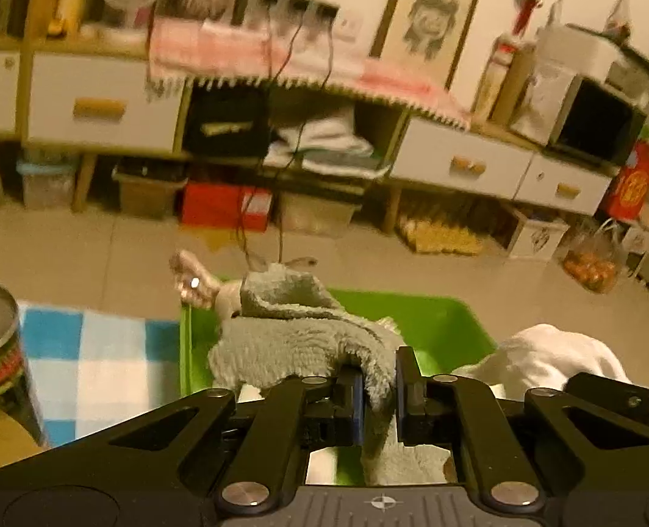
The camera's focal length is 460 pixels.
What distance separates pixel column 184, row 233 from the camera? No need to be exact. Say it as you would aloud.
One hundred eight centimetres.
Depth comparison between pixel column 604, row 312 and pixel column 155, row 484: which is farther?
Pixel column 604, row 312.
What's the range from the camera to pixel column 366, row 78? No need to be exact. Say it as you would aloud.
One hundred six centimetres.
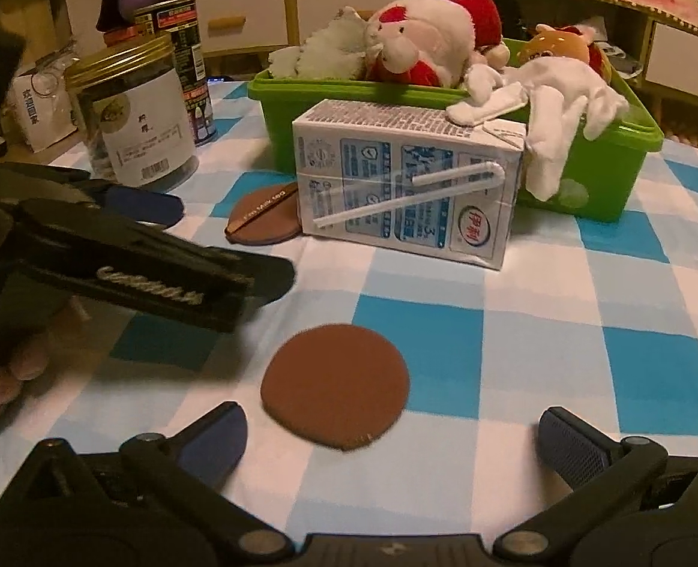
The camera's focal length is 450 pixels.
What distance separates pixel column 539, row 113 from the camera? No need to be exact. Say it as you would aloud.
Eighteen centimetres.
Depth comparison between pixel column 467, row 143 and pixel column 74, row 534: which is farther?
Pixel column 467, row 143.
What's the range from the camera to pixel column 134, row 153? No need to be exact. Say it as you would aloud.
Twenty-seven centimetres.
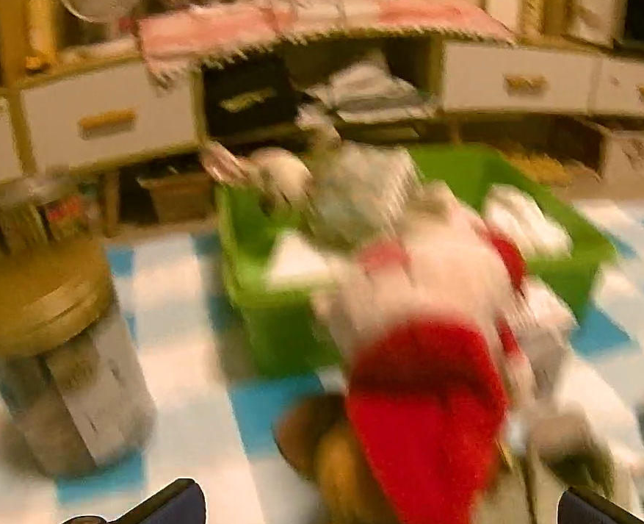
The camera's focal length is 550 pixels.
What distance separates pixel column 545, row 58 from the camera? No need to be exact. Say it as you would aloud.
One hundred twenty-four centimetres.
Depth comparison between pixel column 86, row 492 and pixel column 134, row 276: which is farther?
Pixel column 134, row 276.
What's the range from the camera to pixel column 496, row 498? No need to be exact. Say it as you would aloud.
Seventeen centimetres.
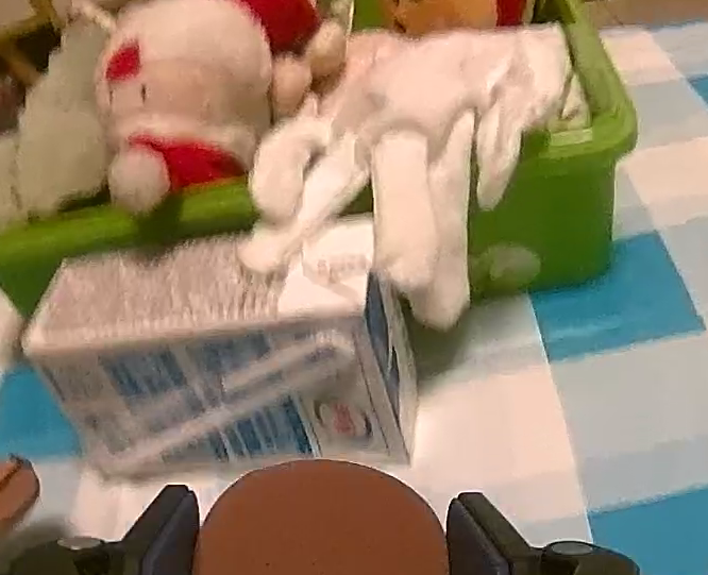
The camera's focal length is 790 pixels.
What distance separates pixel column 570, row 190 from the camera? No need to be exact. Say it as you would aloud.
Twenty-four centimetres.
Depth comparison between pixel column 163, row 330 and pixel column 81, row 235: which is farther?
Pixel column 81, row 235.
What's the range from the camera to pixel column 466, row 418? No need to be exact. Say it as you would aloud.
Twenty-four centimetres.
